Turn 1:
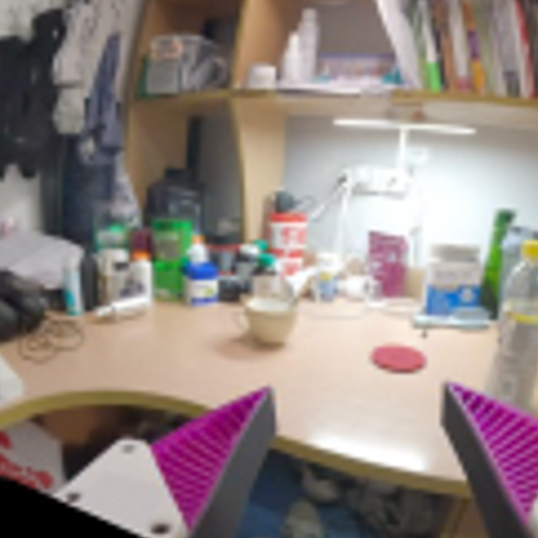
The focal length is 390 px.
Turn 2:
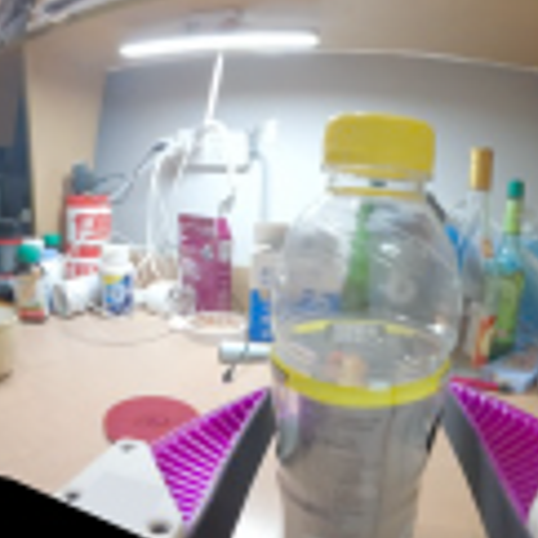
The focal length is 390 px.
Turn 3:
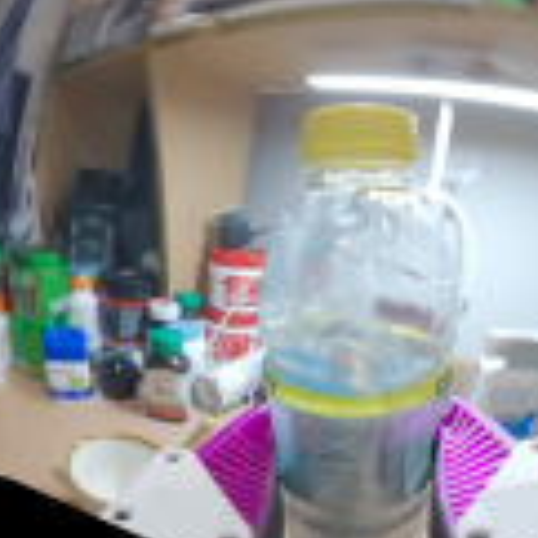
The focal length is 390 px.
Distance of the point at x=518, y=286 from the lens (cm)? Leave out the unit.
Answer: 55.6
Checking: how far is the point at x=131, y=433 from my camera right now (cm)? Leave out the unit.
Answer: 40.4
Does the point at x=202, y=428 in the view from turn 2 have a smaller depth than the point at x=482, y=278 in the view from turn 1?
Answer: yes
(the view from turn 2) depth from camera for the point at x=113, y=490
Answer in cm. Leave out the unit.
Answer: 7.9
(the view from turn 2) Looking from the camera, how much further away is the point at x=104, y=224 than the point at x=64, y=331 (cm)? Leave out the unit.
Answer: 20.5
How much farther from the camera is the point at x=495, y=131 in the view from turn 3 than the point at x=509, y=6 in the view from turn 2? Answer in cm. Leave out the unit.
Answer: 23.4
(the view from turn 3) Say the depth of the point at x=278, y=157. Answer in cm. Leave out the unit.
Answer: 74.7
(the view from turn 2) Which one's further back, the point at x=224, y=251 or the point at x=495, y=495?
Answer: point at x=224, y=251
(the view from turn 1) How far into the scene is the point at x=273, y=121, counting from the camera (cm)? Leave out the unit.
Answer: 100.2
